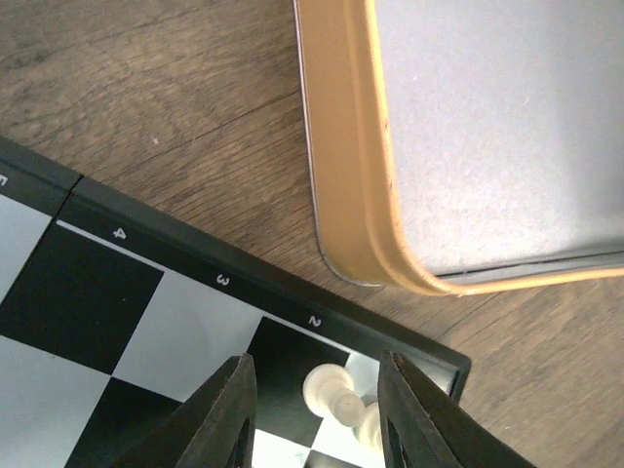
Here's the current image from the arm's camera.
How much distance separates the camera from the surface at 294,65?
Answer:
approximately 14.2 cm
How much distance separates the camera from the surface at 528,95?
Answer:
approximately 16.9 cm
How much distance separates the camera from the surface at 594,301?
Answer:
approximately 17.6 cm
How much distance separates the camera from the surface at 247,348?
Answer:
approximately 11.5 cm
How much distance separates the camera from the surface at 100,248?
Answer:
approximately 10.6 cm
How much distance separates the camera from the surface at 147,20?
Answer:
approximately 12.9 cm
